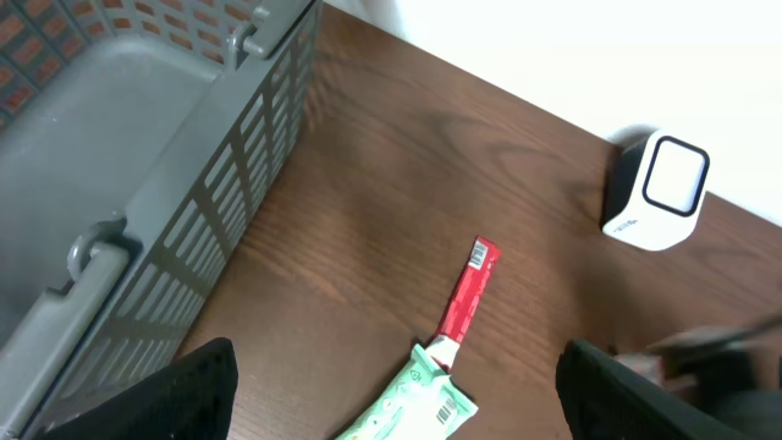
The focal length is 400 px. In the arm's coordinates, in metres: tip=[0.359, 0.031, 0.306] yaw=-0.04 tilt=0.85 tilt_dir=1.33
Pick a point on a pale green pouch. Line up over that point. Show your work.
Pale green pouch: at (422, 408)
Spot straight below the gripper: (316, 369)
Offset right in the picture ≈ 0.098 m
Offset up in the picture ≈ -0.033 m
Picture right, in the arm's axes = (cos(yaw), sin(yaw)) = (cos(-0.04), sin(-0.04)) = (0.999, -0.040)
Picture up, in the arm's axes = (-sin(yaw), cos(yaw)) = (0.040, 0.999)
Move = offset right × picture right + offset up × picture up = 0.098 × (0.999, -0.040) + (-0.033) × (0.040, 0.999) = (0.097, -0.037) m
Target = tip + move = (0.359, 0.031) + (0.097, -0.037) = (0.456, -0.006) m
Distance to move = √(0.097² + (-0.037)²) = 0.104 m
Already lined up (within 0.02 m)? 0.104 ≥ 0.02, so no
